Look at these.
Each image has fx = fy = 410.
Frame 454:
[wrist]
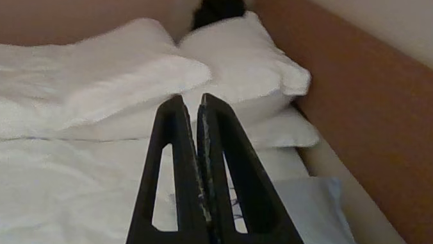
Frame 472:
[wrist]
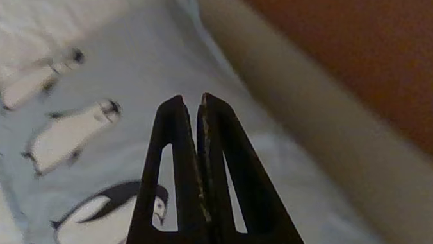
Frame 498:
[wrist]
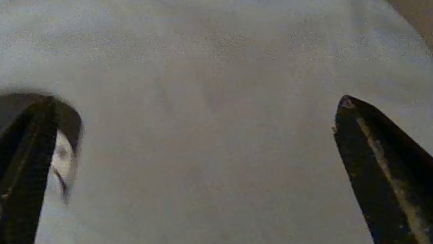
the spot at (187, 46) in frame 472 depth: 0.543 metres.
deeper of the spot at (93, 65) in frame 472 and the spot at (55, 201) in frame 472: The spot at (93, 65) in frame 472.
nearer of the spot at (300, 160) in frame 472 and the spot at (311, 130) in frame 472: The spot at (300, 160) in frame 472.
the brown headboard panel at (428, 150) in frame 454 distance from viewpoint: 0.798 metres.
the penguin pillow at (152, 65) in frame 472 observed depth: 0.505 metres.
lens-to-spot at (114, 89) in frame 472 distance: 0.486 metres.
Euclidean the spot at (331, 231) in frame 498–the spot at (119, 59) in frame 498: 0.107 metres.
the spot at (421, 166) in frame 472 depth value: 0.474 metres.
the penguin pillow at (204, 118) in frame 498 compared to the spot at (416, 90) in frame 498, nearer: The penguin pillow at (204, 118) in frame 498.
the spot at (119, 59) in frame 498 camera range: 0.172 metres.
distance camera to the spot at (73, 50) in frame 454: 1.648 metres.
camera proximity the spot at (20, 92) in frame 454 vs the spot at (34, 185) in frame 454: The spot at (34, 185) in frame 454.
